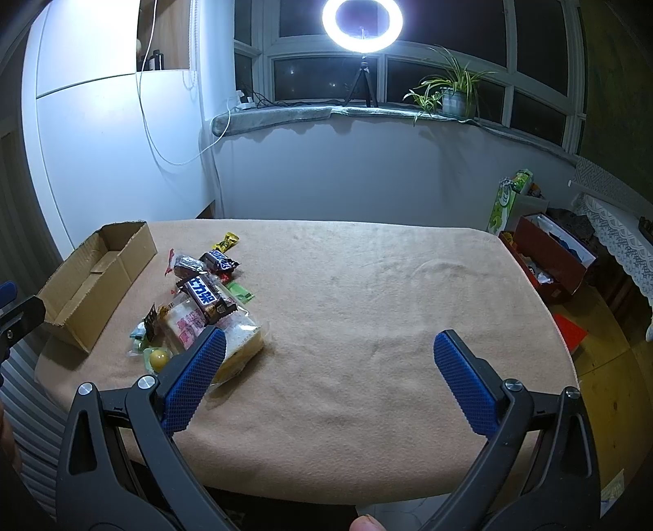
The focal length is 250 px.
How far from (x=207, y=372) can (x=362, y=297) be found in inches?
9.78

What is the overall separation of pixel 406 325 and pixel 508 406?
0.23 metres

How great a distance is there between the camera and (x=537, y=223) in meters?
0.64

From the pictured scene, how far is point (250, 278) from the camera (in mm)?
347

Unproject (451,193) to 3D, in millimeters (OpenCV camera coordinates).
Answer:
(453, -241, 821)

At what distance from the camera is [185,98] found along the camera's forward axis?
592mm

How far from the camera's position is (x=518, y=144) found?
661 millimetres

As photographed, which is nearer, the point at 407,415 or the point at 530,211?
the point at 407,415

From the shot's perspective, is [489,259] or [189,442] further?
[489,259]

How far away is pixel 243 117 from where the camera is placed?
0.72 m

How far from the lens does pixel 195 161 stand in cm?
73.9

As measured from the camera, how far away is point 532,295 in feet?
0.96

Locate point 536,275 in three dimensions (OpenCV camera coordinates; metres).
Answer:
(0.657, 0.052, 0.589)

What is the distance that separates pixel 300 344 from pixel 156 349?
0.18 metres

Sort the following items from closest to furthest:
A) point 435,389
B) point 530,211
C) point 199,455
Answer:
point 199,455, point 435,389, point 530,211

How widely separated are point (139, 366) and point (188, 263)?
0.16 meters

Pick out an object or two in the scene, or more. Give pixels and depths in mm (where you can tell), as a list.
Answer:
- potted plant [453,92]: 603 mm
- lace cloth [616,241]
- windowsill [285,114]: 712 mm
- blanket [367,306]: 303 mm

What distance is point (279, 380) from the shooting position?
0.732ft
